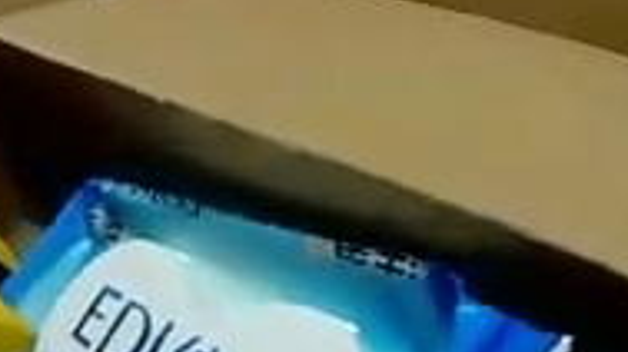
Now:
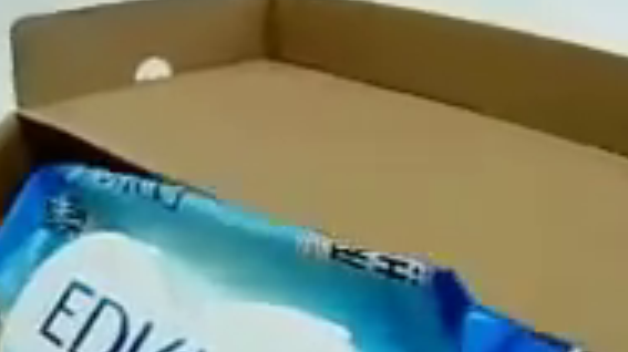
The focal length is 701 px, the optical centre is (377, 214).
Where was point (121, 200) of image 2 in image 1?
moved
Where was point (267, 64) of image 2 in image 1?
out of view
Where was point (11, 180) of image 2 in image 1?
out of view
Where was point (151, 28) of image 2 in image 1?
out of view
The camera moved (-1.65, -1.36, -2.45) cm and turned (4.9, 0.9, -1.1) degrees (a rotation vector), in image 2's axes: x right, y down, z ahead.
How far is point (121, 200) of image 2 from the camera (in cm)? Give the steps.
Match in image 1: it moved, so can't triangulate
Estimated depth ≈ 18.3 cm
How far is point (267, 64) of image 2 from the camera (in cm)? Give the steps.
Match in image 1: out of view, so can't triangulate
Estimated depth ≈ 36.3 cm
